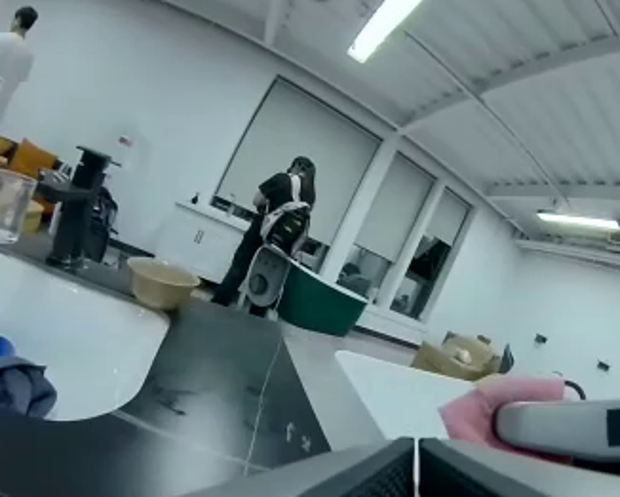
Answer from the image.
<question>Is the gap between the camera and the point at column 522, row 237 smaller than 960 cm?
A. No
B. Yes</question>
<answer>B</answer>
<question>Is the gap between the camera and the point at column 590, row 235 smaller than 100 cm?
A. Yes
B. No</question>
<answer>B</answer>
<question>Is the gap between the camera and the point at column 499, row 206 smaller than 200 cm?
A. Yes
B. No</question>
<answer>B</answer>
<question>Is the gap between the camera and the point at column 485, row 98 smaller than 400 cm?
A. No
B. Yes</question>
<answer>B</answer>
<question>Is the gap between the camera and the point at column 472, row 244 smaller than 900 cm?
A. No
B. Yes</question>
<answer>B</answer>
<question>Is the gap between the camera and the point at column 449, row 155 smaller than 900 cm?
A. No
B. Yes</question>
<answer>B</answer>
